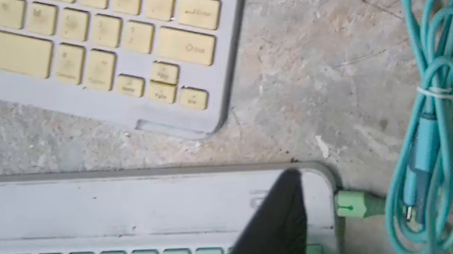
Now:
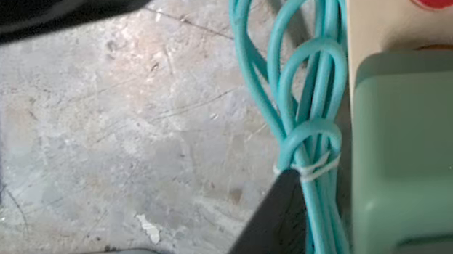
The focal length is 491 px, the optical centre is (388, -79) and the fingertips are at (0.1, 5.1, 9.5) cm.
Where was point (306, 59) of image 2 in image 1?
[443, 19]
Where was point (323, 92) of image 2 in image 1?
[452, 41]
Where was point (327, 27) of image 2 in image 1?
out of view
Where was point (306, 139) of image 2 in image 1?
[440, 68]
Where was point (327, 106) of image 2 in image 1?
out of view
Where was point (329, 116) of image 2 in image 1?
out of view
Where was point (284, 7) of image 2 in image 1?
out of view
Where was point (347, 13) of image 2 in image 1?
out of view
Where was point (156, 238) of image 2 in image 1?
[326, 154]
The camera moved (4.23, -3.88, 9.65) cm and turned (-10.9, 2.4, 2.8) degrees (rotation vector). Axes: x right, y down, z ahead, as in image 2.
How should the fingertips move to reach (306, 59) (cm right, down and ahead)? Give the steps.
Same point in image 1: (443, 19)
Lens distortion: small
Corrected for the turn = (443, 19) rotated by (10.9, -2.4, -2.8) degrees = (424, -78)
Shift in y = -78 − 59 = -137 px
Pixels from centre = -78 − (-79) = 1 px
Depth = (focal length × move down − pixels from centre × move ahead) / shift = (491 × (-3.88) − 1 × 9.65) / (-137) = (-1905.08 − 9.65) / (-137) = -1914.73 / (-137) = 14.0 cm
Right of the camera ≈ -2.4 cm
Down from the camera ≈ 3.7 cm
Offset = (right, down, depth) − fingertips = (-2.4, 3.7, 14.0) − (0.1, 5.1, 9.5) = (-2.5, -1.4, 4.5) cm
Would the fingertips close on that exact spot? no
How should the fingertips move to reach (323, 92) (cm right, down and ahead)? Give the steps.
Same point in image 1: (452, 41)
Lens distortion: small
Corrected for the turn = (452, 41) rotated by (10.9, -2.4, -2.8) degrees = (433, -58)
Shift in y = -58 − 92 = -150 px
Pixels from centre = -58 − (-79) = 21 px
Depth = (focal length × move down − pixels from centre × move ahead) / shift = (491 × (-3.88) − 21 × 9.65) / (-150) = (-1905.08 − 202.65) / (-150) = -2107.73 / (-150) = 14.1 cm
Right of the camera ≈ -1.9 cm
Down from the camera ≈ 4.6 cm
Offset = (right, down, depth) − fingertips = (-1.9, 4.6, 14.1) − (0.1, 5.1, 9.5) = (-2.0, -0.5, 4.6) cm
Would the fingertips close on that exact spot? no
